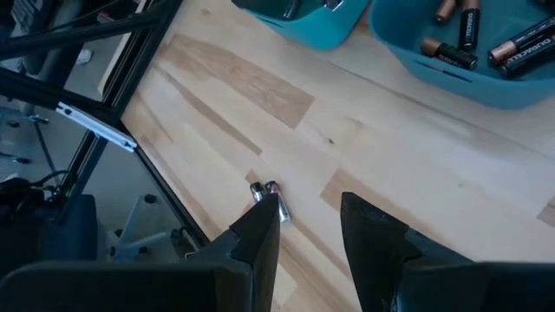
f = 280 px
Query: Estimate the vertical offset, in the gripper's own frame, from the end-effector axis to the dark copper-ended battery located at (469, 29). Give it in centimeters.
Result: Up 7.6 cm
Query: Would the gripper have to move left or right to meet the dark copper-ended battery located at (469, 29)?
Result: Right
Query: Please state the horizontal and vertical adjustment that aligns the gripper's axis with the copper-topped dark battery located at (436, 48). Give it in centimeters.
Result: Right 13.0 cm / up 6.0 cm
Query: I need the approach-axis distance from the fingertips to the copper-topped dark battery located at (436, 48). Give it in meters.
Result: 0.176 m
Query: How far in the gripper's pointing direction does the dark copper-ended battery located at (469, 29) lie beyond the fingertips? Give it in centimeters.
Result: 17.0 cm
